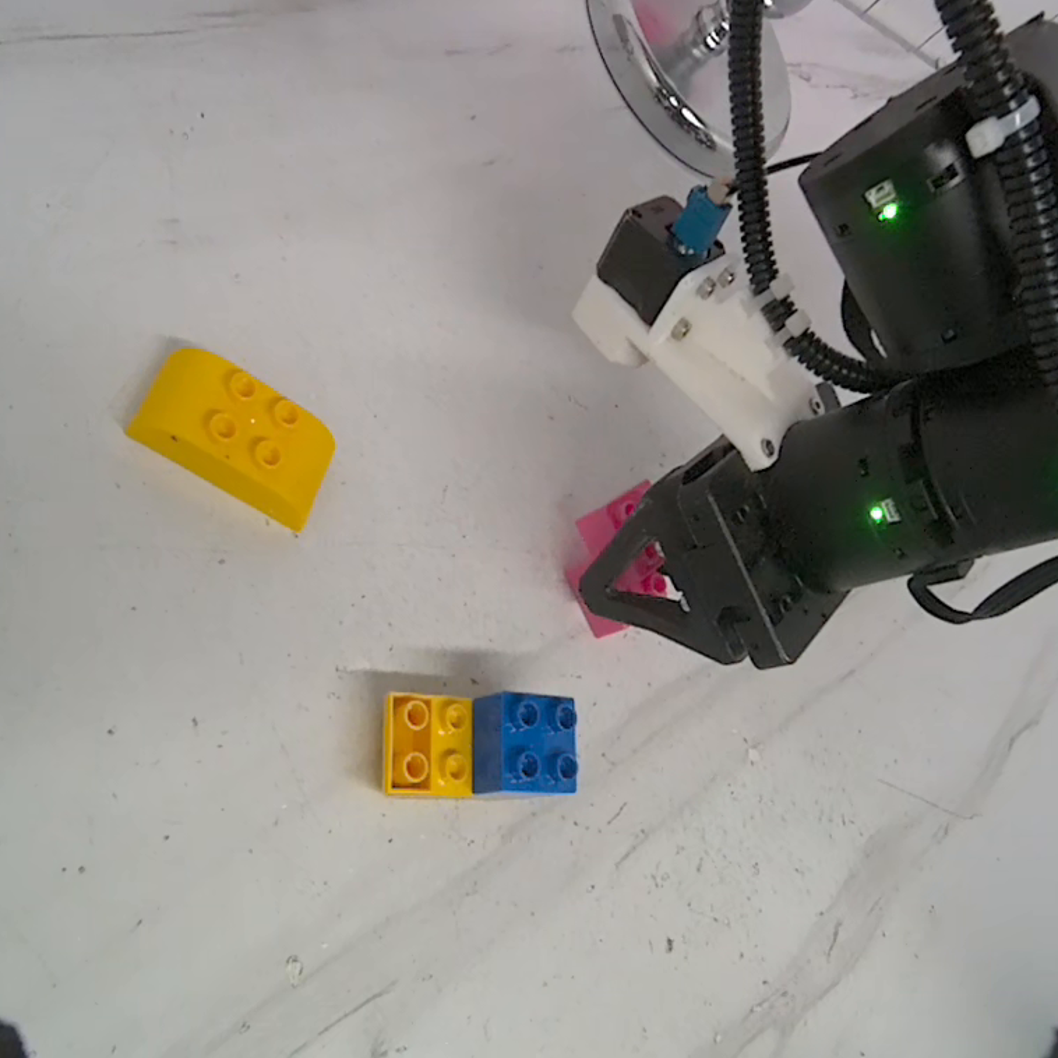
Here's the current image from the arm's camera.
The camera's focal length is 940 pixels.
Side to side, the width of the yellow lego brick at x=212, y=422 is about 4 cm.
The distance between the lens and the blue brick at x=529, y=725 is 32 cm.
